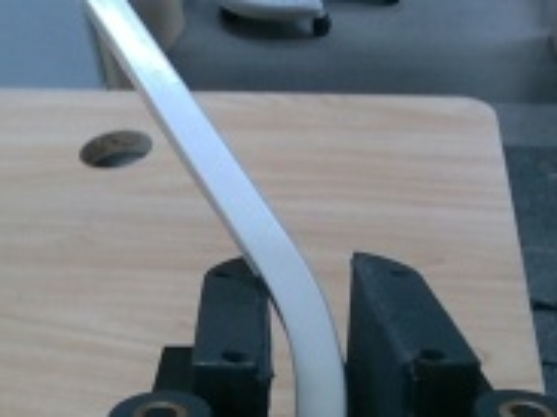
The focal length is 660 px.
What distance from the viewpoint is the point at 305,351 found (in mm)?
91

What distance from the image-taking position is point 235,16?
2202 mm

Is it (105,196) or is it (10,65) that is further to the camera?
(10,65)

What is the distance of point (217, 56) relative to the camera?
198.2 cm

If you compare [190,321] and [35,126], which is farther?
[35,126]

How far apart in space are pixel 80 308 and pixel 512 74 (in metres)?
1.690

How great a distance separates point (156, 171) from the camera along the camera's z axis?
1.382 ft

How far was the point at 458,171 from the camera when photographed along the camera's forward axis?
402mm

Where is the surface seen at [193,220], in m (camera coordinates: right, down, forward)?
(-0.049, 0.007, 0.377)

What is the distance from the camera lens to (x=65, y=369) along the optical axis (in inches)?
11.44

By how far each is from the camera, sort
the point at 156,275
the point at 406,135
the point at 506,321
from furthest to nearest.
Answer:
the point at 406,135
the point at 156,275
the point at 506,321

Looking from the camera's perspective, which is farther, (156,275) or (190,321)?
(156,275)

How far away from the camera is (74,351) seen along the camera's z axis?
30.0 cm

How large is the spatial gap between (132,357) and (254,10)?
6.122ft

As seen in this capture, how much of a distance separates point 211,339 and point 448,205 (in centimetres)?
31.4

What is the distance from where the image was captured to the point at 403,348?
7.8cm

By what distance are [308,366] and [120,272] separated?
0.883 ft

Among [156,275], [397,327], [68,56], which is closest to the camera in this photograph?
[397,327]

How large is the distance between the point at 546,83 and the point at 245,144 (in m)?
1.513

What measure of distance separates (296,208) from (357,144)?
3.04 inches

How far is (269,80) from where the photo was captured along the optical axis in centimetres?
184.7

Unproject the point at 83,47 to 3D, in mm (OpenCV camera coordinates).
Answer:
(-481, -393, 1642)

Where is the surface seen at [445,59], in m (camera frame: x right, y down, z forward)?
(0.458, -0.407, 1.885)
